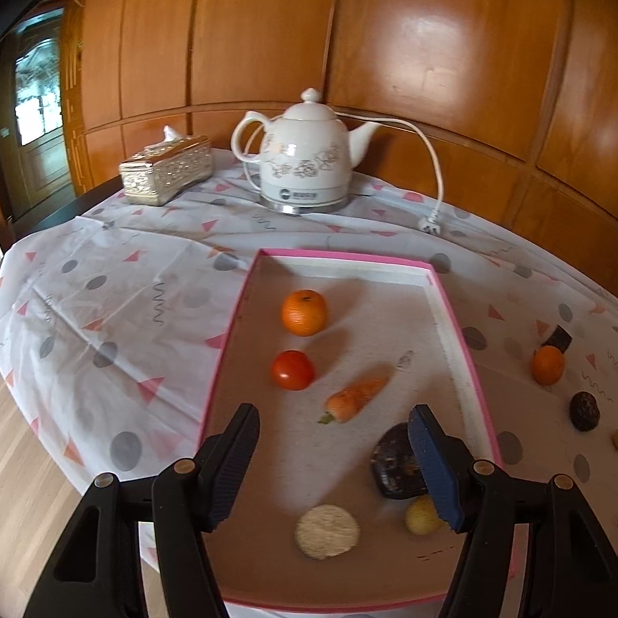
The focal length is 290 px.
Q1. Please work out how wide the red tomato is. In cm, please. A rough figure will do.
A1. Close to 3 cm.

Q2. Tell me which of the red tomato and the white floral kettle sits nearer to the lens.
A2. It looks like the red tomato is nearer.

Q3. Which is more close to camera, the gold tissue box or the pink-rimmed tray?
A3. That would be the pink-rimmed tray.

